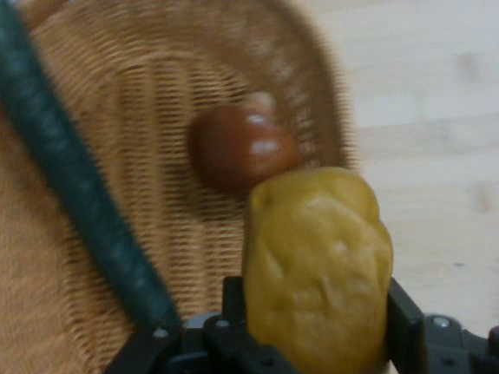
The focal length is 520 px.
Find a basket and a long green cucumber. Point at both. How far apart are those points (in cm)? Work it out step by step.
Basket: pixel (135, 65), depth ≈ 41.3 cm
Long green cucumber: pixel (8, 55), depth ≈ 33.1 cm
Difference across the image ≈ 6.8 cm
Depth difference = 41.3 − 33.1 = 8.2 cm
Distance = √(difference across the image² + depth difference²) = √(6.8² + 8.2²) = 10.7 cm
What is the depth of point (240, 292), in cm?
16.1
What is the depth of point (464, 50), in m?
0.388
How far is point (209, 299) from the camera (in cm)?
37.9
